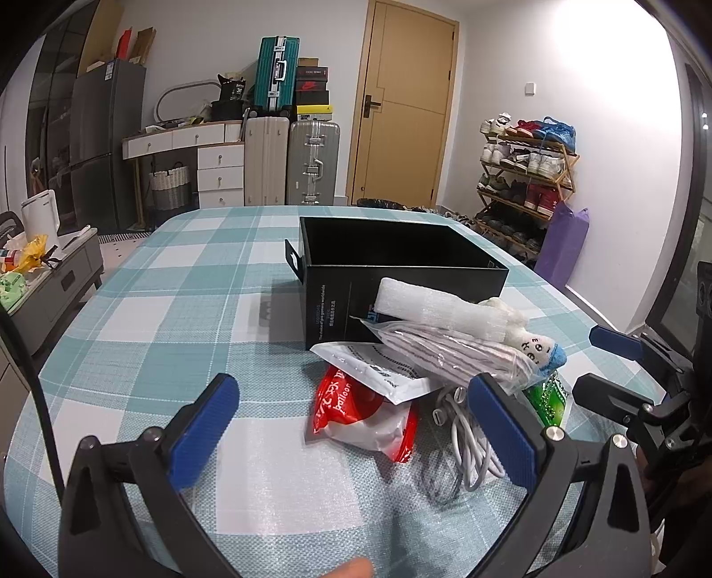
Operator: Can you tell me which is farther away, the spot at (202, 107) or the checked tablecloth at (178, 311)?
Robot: the spot at (202, 107)
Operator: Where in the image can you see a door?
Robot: (401, 102)
